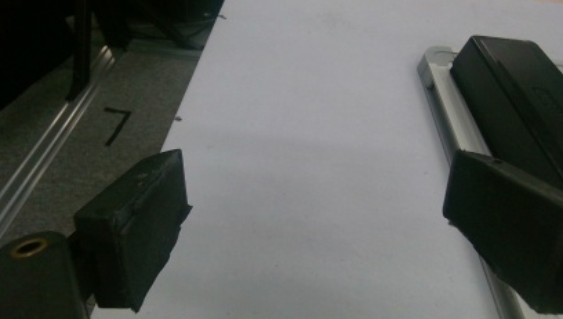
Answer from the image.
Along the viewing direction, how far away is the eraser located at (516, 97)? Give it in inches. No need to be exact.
7 inches
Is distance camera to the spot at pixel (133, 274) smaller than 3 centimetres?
nope
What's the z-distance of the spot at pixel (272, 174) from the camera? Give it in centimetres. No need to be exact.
17 centimetres
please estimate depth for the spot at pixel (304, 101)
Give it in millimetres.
205 millimetres
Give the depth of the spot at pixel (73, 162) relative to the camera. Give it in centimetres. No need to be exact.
92 centimetres
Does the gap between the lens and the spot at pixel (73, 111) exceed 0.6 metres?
yep
